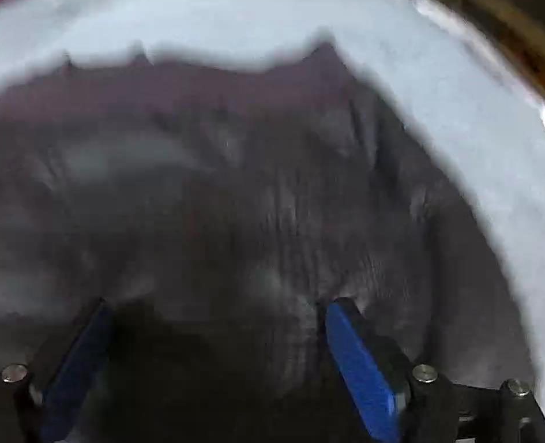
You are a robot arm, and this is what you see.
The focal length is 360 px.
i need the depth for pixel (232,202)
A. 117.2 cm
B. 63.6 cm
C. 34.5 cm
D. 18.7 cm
D

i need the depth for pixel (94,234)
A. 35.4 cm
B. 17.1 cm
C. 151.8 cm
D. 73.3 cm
B

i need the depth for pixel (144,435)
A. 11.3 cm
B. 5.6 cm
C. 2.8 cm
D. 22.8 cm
A

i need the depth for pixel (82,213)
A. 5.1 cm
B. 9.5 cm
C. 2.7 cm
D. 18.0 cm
D

